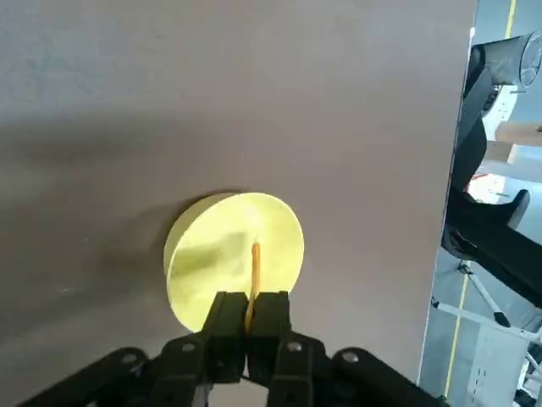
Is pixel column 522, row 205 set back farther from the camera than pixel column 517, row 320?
No.
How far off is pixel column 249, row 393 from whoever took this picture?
14.3 inches.
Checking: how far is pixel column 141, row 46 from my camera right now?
8.4 inches.
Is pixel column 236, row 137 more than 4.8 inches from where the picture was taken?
Yes.
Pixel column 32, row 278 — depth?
8.3 inches.
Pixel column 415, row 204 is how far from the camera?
18.0 inches.
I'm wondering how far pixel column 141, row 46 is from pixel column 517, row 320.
169.4 inches.
